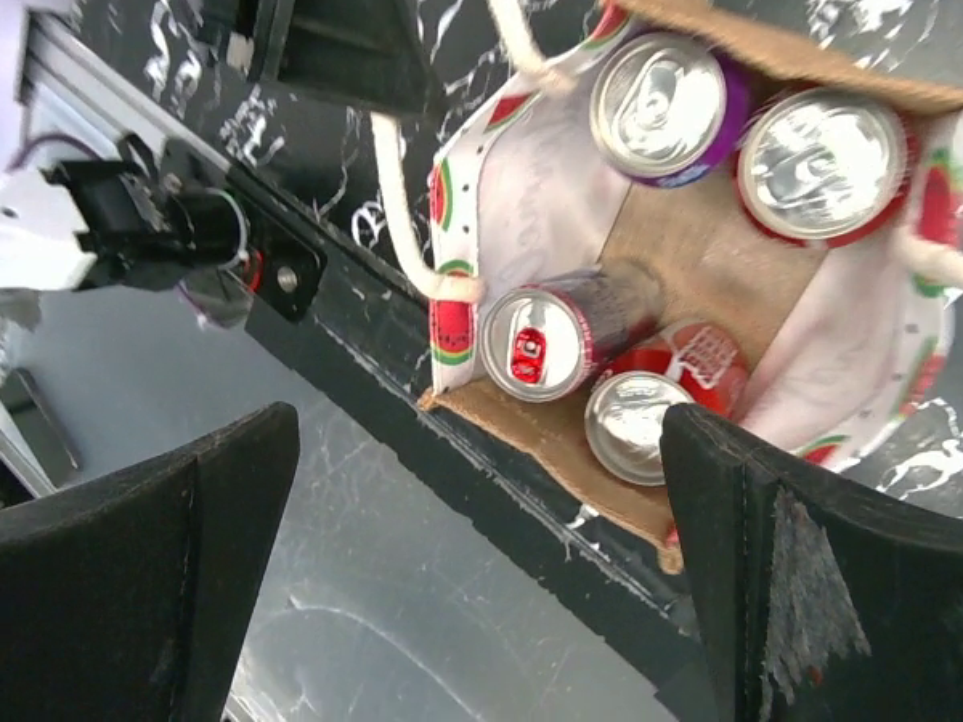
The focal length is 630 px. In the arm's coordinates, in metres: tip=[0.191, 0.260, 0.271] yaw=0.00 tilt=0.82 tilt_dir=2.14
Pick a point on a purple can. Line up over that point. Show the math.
Purple can: at (666, 105)
Spot straight below the gripper: (707, 289)
Offset right in the picture ~ 0.002 m
Offset up in the picture ~ 0.088 m
Picture right, in the arm's axes = (cos(yaw), sin(yaw)) = (cos(0.00), sin(0.00)) = (1.000, 0.000)
Picture up, in the arm's axes = (-sin(yaw), cos(yaw)) = (0.000, 1.000)
Move = offset right * picture right + offset up * picture up = 0.002 * (1.000, 0.000) + 0.088 * (0.000, 1.000) = (0.002, 0.088) m
Target = tip + move = (0.191, 0.260) + (0.002, 0.088) = (0.193, 0.348) m
Length of the move = sqrt(0.002**2 + 0.088**2) = 0.088 m
Lined up before the move (within 0.02 m)? 0.088 >= 0.02, so no
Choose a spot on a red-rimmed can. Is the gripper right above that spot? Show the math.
Red-rimmed can: at (538, 342)
Spot straight below the gripper: (707, 289)
Offset right in the picture ~ -0.045 m
Offset up in the picture ~ -0.011 m
Picture right, in the arm's axes = (cos(yaw), sin(yaw)) = (cos(0.00), sin(0.00)) = (1.000, 0.000)
Picture up, in the arm's axes = (-sin(yaw), cos(yaw)) = (0.000, 1.000)
Move = offset right * picture right + offset up * picture up = -0.045 * (1.000, 0.000) + (-0.011) * (0.000, 1.000) = (-0.045, -0.011) m
Target = tip + move = (0.191, 0.260) + (-0.045, -0.011) = (0.146, 0.249) m
Length of the move = sqrt((-0.045)**2 + (-0.011)**2) = 0.046 m
Lined up (within 0.02 m)? 0.046 >= 0.02, so no
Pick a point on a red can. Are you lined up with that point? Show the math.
Red can: at (822, 161)
Spot straight below the gripper: (707, 289)
Offset right in the picture ~ 0.060 m
Offset up in the picture ~ 0.065 m
Picture right, in the arm's axes = (cos(yaw), sin(yaw)) = (cos(0.00), sin(0.00)) = (1.000, 0.000)
Picture up, in the arm's axes = (-sin(yaw), cos(yaw)) = (0.000, 1.000)
Move = offset right * picture right + offset up * picture up = 0.060 * (1.000, 0.000) + 0.065 * (0.000, 1.000) = (0.060, 0.065) m
Target = tip + move = (0.191, 0.260) + (0.060, 0.065) = (0.251, 0.325) m
Length of the move = sqrt(0.060**2 + 0.065**2) = 0.088 m
Lined up (within 0.02 m)? 0.088 >= 0.02, so no
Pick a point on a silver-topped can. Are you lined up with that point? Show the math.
Silver-topped can: at (639, 422)
Spot straight below the gripper: (707, 289)
Offset right in the picture ~ -0.003 m
Offset up in the picture ~ -0.046 m
Picture right, in the arm's axes = (cos(yaw), sin(yaw)) = (cos(0.00), sin(0.00)) = (1.000, 0.000)
Picture up, in the arm's axes = (-sin(yaw), cos(yaw)) = (0.000, 1.000)
Move = offset right * picture right + offset up * picture up = -0.003 * (1.000, 0.000) + (-0.046) * (0.000, 1.000) = (-0.003, -0.046) m
Target = tip + move = (0.191, 0.260) + (-0.003, -0.046) = (0.188, 0.214) m
Length of the move = sqrt((-0.003)**2 + (-0.046)**2) = 0.046 m
Lined up (within 0.02 m)? 0.046 >= 0.02, so no
